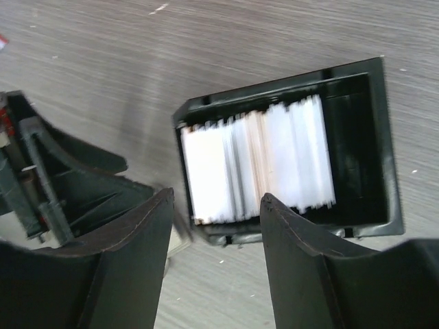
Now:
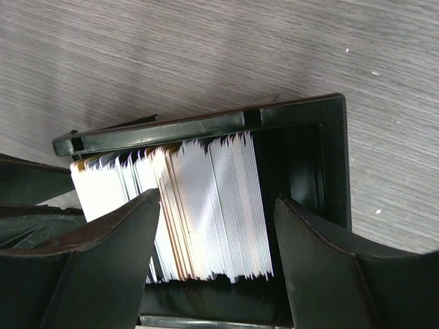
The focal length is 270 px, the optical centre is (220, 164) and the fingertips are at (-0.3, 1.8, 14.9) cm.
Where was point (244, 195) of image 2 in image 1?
[313, 142]
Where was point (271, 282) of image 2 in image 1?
[333, 207]
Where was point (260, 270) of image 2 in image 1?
[324, 200]
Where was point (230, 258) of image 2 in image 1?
[300, 192]
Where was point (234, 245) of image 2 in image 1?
[304, 181]
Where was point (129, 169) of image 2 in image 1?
[229, 128]
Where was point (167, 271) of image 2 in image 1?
[250, 204]
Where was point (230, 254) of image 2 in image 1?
[301, 189]
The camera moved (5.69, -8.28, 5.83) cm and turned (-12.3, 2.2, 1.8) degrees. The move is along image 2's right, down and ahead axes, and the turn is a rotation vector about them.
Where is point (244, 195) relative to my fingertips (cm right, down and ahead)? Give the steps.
Match in image 1: (313, 142)
Lens distortion: small
With the camera's turn undone = (313, 142) rotated by (12.3, -2.2, -1.8) degrees = (304, 79)
Disparity in y = 79 - 195 = -116 px
Pixels from centre = 79 - 164 = -85 px
Depth = (focal length · move down - pixels from centre · move ahead) / disparity = (270 · (-8.28) - (-85) · 5.83) / (-116) = (-2235.6 - (-495.55)) / (-116) = -1740.05 / (-116) = 15.0 cm
Right of the camera = (x - centre x) · depth / focal length = (244 - 220) · 15.0 / 270 = 1.3 cm
Down from the camera = (y - centre y) · depth / focal length = (195 - 164) · 15.0 / 270 = 1.7 cm
From the fingertips = (right, down, depth) - fingertips = (1.3, 1.7, 15.0) - (-0.3, 1.8, 14.9) = (1.6, -0.1, 0.1) cm
If I closed now, would that point be between the fingertips? yes
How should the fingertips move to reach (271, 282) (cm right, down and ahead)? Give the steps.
Match in image 1: (333, 207)
Lens distortion: small
With the camera's turn undone = (333, 207) rotated by (12.3, -2.2, -1.8) degrees = (320, 145)
Disparity in y = 145 - 282 = -137 px
Pixels from centre = 145 - 164 = -19 px
Depth = (focal length · move down - pixels from centre · move ahead) / disparity = (270 · (-8.28) - (-19) · 5.83) / (-137) = (-2235.6 - (-110.77)) / (-137) = -2124.83 / (-137) = 15.5 cm
Right of the camera = (x - centre x) · depth / focal length = (271 - 220) · 15.5 / 270 = 2.9 cm
Down from the camera = (y - centre y) · depth / focal length = (282 - 164) · 15.5 / 270 = 6.8 cm
From the fingertips = (right, down, depth) - fingertips = (2.9, 6.8, 15.5) - (-0.3, 1.8, 14.9) = (3.2, 5.0, 0.6) cm
If I closed now, would that point be between the fingertips? no
